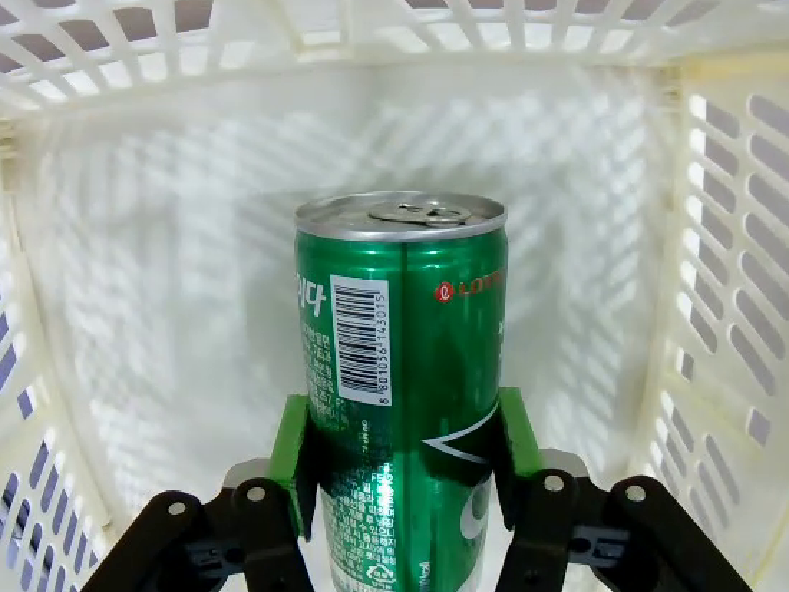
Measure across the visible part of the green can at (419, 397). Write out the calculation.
Real size: about 4.7 cm
Edge pixels: (309, 397), (498, 397)
Apparent size = 498 - 309 = 189 px
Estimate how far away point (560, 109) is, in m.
0.158
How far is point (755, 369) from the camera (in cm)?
12.5
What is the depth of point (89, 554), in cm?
16.8
